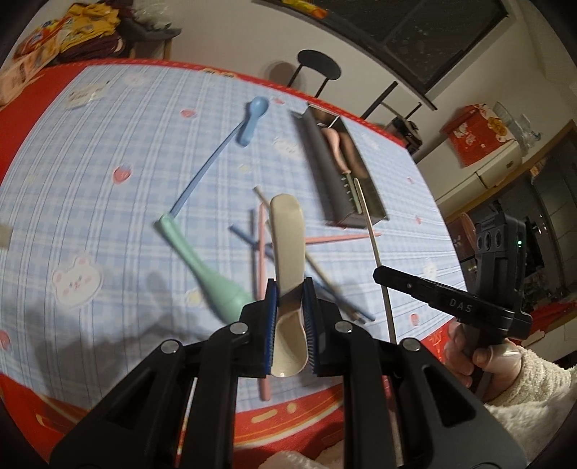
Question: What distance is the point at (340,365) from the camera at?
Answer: ~6.5 centimetres

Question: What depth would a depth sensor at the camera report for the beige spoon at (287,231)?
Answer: ~10.7 centimetres

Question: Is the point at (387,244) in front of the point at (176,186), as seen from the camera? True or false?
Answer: false

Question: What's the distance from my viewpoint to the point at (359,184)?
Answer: ~40.3 centimetres

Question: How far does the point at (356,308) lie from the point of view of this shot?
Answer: ~28.8 centimetres

